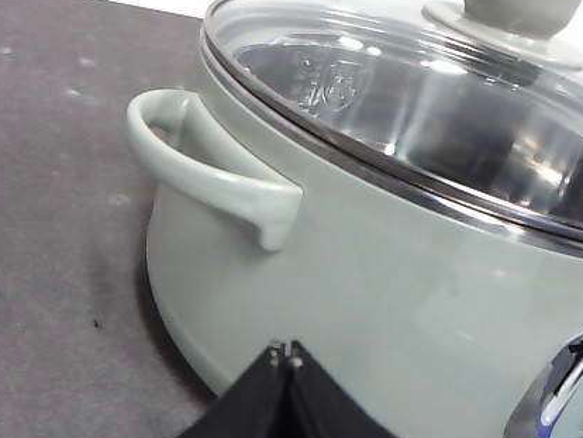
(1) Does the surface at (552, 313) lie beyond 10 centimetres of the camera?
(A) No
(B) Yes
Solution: B
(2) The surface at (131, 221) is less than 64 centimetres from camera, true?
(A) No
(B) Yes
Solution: B
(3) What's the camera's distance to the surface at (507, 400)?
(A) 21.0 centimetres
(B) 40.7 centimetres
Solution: A
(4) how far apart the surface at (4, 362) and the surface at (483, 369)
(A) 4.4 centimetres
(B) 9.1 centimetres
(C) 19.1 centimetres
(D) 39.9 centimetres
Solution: C
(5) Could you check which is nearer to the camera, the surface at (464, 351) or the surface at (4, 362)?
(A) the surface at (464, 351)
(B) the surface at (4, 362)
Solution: A
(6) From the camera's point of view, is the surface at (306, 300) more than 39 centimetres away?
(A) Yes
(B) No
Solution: B
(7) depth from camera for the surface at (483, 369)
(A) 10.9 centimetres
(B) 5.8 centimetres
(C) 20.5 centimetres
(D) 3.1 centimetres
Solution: C
